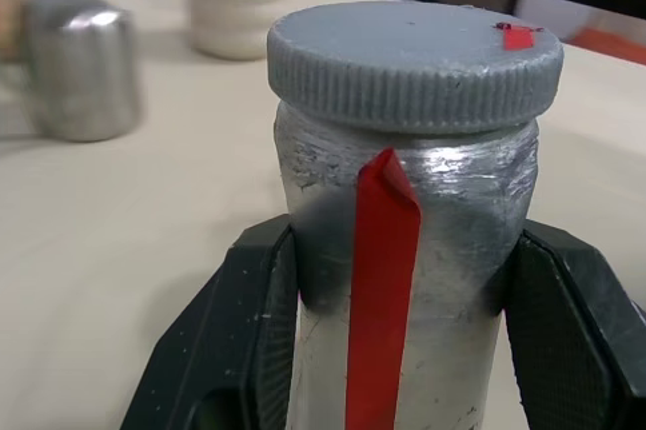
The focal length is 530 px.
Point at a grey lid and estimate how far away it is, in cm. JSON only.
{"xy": [405, 67], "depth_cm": 6.7}
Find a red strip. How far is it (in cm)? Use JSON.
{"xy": [386, 204], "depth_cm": 7.4}
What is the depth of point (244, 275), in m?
0.075
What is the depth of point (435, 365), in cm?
8.8
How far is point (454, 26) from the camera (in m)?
0.089
